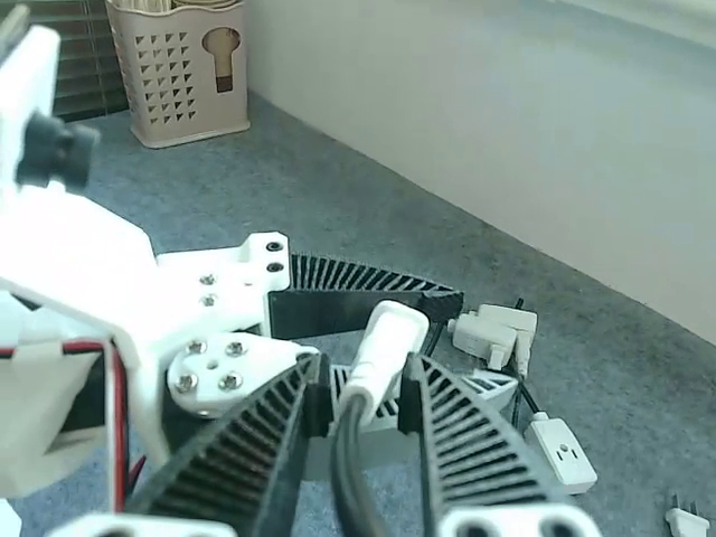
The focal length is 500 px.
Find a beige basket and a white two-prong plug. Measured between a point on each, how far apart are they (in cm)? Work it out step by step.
Beige basket: at (185, 67), depth ≈ 61.8 cm
White two-prong plug: at (380, 336), depth ≈ 14.2 cm
Offset in the image plane ≈ 34.9 cm
Depth offset = 61.8 - 14.2 = 47.6 cm
Total distance = sqrt(offset in the image plane^2 + depth offset^2) = sqrt(34.9^2 + 47.6^2) = 59.0 cm
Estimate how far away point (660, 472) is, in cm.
34.5
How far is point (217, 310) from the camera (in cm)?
14.4
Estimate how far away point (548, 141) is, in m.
0.526
